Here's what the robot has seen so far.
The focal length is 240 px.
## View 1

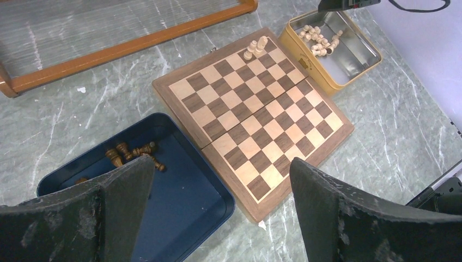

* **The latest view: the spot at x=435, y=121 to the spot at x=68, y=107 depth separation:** 23.0 centimeters
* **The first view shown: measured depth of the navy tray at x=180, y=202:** 35.8 centimeters
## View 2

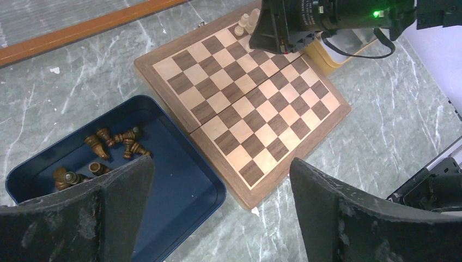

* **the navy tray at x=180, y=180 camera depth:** 34.7 centimeters
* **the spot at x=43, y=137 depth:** 31.5 centimeters
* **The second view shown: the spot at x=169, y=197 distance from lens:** 33.7 centimeters
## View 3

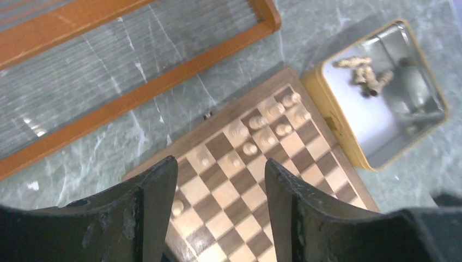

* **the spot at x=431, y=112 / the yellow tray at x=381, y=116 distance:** 8.3 centimeters
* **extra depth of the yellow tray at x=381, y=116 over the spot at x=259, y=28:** 6.5 centimeters
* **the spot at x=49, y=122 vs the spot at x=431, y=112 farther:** the spot at x=431, y=112
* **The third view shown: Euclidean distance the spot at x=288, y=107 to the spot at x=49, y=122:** 32.9 centimeters
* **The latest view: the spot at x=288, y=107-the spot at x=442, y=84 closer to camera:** the spot at x=288, y=107
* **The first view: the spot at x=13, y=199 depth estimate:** 30.7 centimeters
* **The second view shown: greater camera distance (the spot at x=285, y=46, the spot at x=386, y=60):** the spot at x=386, y=60
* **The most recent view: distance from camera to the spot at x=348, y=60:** 38.8 centimeters
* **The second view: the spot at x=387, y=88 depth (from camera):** 54.2 centimeters
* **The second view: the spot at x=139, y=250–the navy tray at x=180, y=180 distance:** 10.3 centimeters
